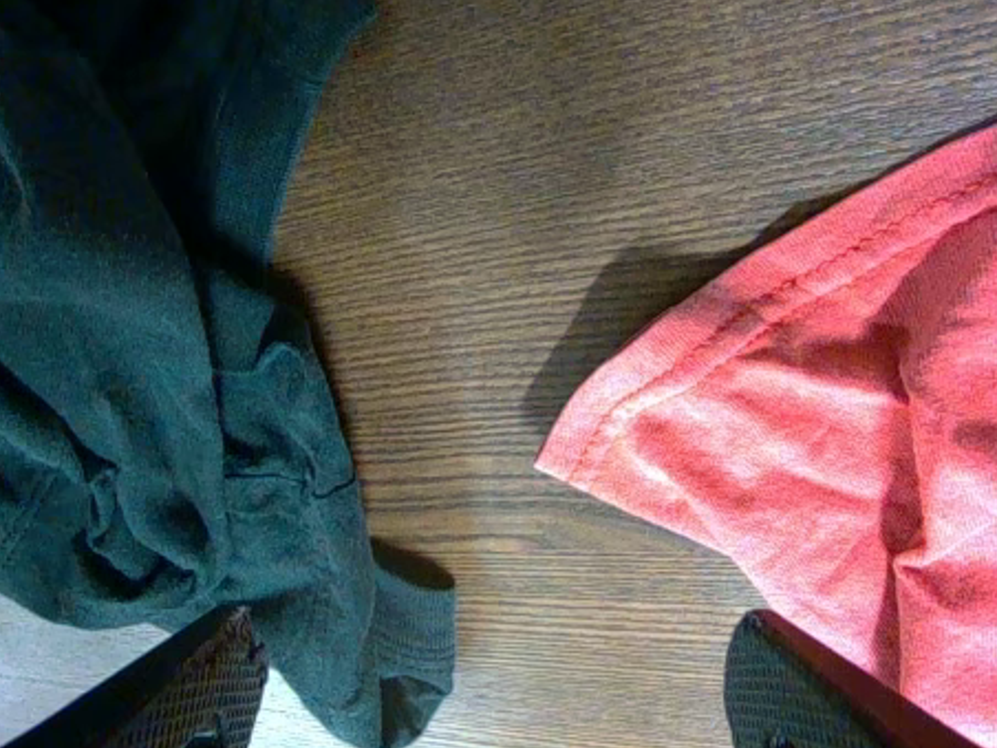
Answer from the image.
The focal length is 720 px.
Which way and how far, horizontally and vertically, to line the fingers up with the red T-shirt at (940,385) in m? Round it. Answer in JSON. Positive means right and up. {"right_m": 0.08, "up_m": 0.02}
What forward distance along the gripper's axis separates the fingertips from the red T-shirt at (940,385) in m? Round it. Answer in JSON. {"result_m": 0.05}
